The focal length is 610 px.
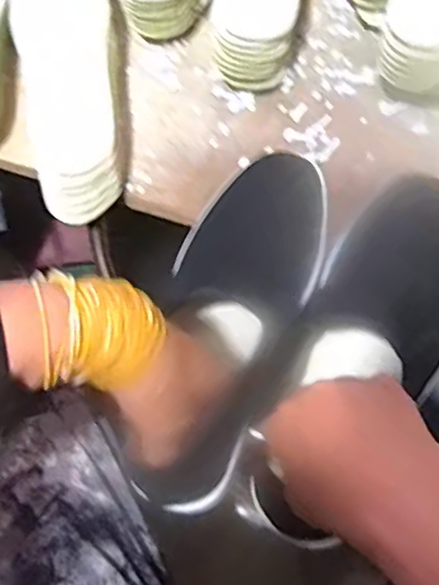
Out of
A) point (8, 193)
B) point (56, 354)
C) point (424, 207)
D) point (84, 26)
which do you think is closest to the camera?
point (56, 354)

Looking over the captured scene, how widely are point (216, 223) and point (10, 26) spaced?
0.275 meters

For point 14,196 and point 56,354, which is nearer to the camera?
point 56,354

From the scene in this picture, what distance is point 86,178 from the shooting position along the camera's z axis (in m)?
0.491

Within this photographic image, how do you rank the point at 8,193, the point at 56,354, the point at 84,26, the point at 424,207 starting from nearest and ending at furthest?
the point at 56,354 < the point at 424,207 < the point at 84,26 < the point at 8,193

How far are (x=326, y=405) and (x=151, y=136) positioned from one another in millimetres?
336

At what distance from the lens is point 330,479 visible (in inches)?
10.09

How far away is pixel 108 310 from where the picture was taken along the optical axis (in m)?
0.290

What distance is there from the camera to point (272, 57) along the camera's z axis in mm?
510

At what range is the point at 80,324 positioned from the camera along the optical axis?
280mm

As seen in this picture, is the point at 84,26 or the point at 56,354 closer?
the point at 56,354

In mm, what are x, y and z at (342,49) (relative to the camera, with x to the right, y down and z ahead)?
(114, -226, 558)

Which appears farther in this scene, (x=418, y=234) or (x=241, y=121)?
(x=241, y=121)

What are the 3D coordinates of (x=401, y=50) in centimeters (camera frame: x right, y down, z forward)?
(15.1, -20.0, 49.7)

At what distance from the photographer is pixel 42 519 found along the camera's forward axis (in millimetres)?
499

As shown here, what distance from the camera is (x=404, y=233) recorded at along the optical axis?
0.478m

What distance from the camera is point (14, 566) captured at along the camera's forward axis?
469 millimetres

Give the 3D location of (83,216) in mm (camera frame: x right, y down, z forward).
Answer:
(-111, -62, 503)

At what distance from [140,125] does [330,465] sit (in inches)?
15.12

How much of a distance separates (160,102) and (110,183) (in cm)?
10.6

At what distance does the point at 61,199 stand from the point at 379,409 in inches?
12.56

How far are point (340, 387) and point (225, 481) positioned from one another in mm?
149

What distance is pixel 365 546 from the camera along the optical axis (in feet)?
0.800
